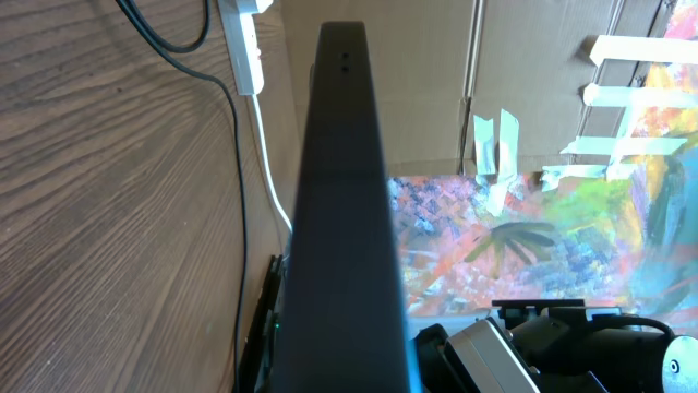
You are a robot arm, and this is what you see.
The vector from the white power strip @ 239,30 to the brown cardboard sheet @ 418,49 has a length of 51 centimetres.
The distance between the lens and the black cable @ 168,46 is 30 centimetres.
